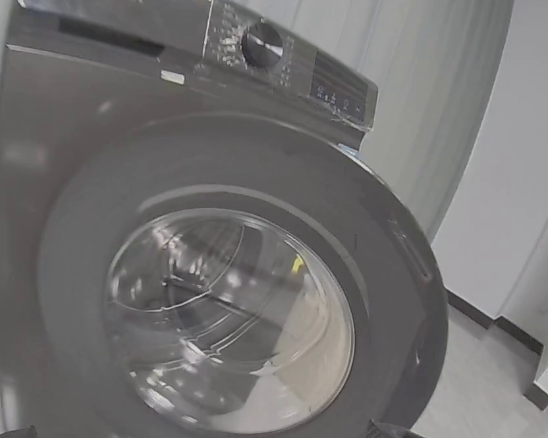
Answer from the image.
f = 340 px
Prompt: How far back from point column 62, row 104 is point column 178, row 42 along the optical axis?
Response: 4.8 cm

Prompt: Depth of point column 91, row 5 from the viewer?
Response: 28.8 cm

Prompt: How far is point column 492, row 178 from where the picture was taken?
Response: 239.7 cm

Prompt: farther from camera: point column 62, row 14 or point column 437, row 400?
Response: Point column 437, row 400

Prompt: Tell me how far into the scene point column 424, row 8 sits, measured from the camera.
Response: 151.2 cm

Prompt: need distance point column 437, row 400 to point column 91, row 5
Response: 157.9 cm

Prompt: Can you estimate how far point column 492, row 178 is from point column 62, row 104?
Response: 278.2 cm

